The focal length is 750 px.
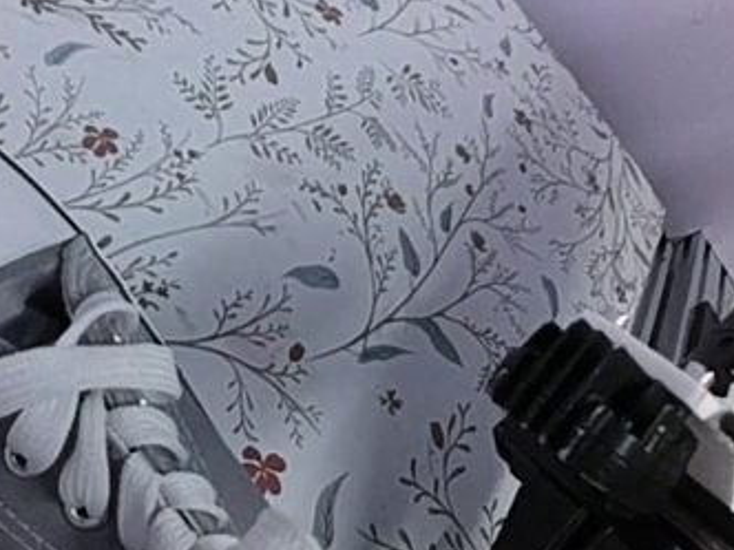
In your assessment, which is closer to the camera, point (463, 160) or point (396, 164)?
point (396, 164)

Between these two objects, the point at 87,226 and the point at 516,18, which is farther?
the point at 516,18

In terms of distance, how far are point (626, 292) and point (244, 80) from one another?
0.290 m

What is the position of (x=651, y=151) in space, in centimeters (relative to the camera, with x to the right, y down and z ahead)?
(25.7, -11.0, 64.4)

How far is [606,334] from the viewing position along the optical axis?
14.1 centimetres

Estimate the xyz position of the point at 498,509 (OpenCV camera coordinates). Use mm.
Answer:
(55, 96, 297)

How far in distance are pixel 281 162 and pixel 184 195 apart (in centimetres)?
5.5

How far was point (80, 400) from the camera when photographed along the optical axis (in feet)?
0.464

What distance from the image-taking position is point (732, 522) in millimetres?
182

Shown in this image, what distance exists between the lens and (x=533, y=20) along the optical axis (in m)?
0.625

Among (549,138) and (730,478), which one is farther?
(549,138)

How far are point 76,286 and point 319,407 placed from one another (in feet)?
0.385

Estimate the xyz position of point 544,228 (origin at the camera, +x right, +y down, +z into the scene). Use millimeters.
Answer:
(104, -27, 431)

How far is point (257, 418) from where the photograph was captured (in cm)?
23.7

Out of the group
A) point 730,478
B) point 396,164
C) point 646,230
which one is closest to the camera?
point 730,478

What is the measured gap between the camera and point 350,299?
29.2 cm

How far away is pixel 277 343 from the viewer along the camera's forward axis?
0.843 feet

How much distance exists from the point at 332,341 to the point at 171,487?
14.0cm

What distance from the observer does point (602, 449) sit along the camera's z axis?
0.427ft

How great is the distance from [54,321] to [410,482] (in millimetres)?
157

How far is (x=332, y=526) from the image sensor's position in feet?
0.784

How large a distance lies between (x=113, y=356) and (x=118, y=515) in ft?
0.105

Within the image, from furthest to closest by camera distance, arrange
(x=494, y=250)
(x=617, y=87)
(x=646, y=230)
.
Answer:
1. (x=617, y=87)
2. (x=646, y=230)
3. (x=494, y=250)
